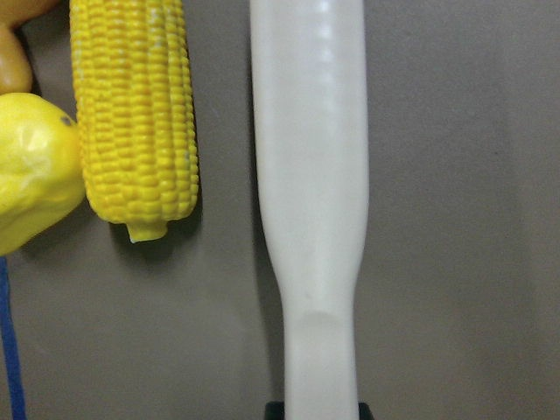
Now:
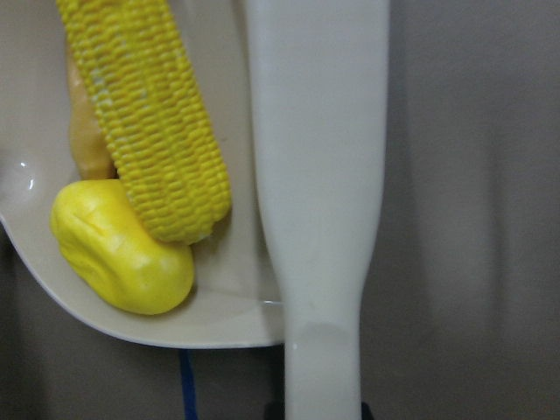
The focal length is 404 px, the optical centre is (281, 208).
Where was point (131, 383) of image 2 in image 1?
out of view
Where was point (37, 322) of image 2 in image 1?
out of view
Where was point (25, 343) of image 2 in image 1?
out of view
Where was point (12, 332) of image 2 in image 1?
out of view
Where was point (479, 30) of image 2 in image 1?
out of view
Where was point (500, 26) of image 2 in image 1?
out of view
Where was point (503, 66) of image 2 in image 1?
out of view
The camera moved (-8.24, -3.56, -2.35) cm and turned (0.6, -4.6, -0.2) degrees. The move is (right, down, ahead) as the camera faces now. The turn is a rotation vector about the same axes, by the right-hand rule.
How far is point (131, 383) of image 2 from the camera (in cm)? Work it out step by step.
In image 1: out of view, so can't triangulate
Estimated depth: about 28.5 cm
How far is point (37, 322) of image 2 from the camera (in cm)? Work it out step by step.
In image 1: out of view, so can't triangulate
Estimated depth: about 29.6 cm
